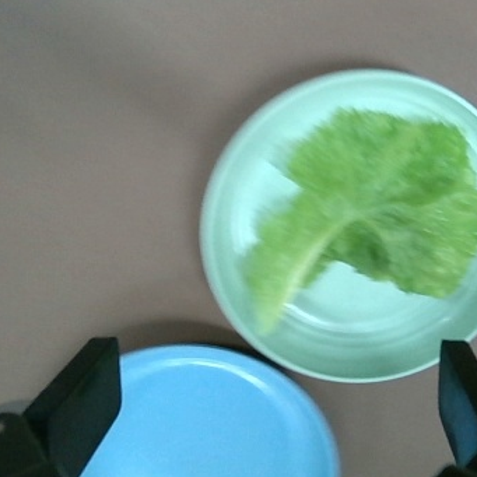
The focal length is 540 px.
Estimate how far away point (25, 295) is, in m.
0.346
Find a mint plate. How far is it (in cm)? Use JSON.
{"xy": [224, 242], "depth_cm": 33.6}
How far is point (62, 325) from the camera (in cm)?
35.2
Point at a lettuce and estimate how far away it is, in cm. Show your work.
Position in the image: (379, 210)
Edges: (341, 111), (376, 279)
Size in the image = √((376 − 341)² + (279 − 111)²) = 172 px
Physical size ≈ 11.3 cm
Distance = focal length × physical size ÷ size in the image = 540 × 11.3 ÷ 172 = 35.5 cm
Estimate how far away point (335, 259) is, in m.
0.349
